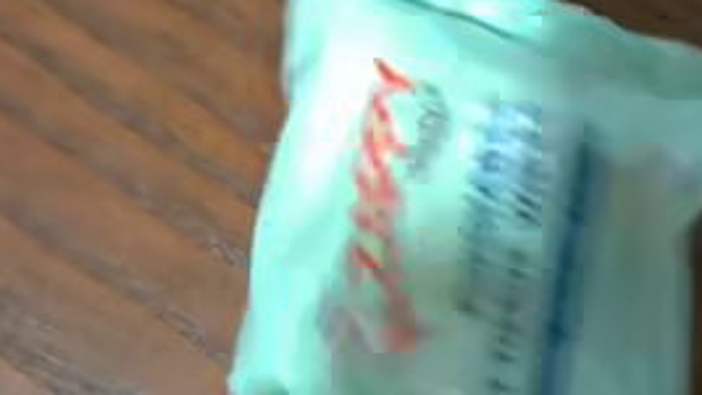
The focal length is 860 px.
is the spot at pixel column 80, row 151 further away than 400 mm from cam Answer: no
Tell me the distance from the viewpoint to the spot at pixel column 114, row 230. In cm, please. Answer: 15.4 cm
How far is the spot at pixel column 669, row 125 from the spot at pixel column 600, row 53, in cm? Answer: 1.5 cm
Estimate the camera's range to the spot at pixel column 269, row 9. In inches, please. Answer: 6.3 in
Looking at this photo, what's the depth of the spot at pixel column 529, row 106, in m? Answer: 0.122 m
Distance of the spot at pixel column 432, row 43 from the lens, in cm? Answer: 12.5 cm
